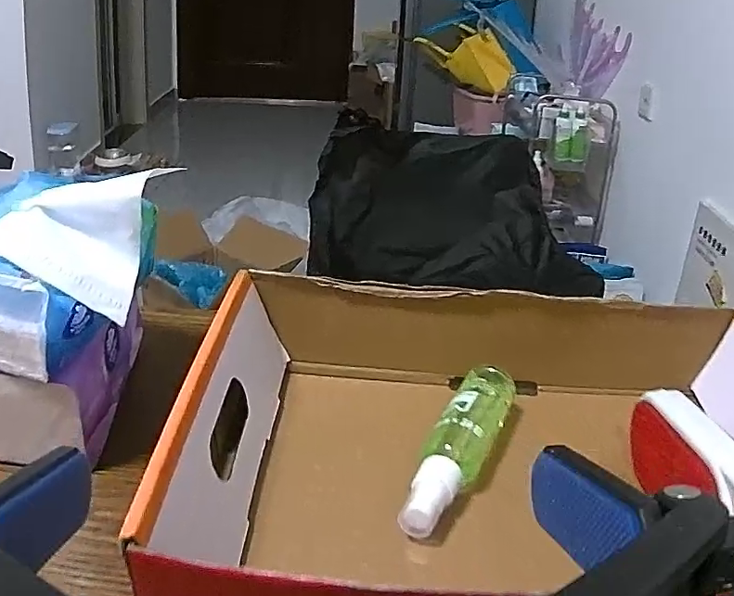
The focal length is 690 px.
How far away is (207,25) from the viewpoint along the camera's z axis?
4.308m

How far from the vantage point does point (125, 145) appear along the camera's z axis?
3413mm

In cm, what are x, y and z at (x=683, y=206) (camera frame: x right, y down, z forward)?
(73.9, -20.8, 149.0)

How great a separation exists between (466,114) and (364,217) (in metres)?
1.293

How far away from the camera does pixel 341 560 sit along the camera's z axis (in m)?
0.314

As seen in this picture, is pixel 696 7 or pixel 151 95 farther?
pixel 151 95

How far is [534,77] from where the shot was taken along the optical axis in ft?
7.024

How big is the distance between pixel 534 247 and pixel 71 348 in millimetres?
1199

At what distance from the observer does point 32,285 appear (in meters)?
0.295

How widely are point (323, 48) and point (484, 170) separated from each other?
3.323 m

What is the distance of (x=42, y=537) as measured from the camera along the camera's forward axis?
0.111 meters

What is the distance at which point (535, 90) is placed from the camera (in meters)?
2.143

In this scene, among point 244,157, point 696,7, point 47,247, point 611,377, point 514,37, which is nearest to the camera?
point 47,247

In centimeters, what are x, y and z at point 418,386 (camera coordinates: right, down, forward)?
(3.3, 5.7, 44.4)

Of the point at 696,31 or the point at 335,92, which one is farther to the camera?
the point at 335,92

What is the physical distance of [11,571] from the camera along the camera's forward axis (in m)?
0.071

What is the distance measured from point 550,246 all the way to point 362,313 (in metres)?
1.033

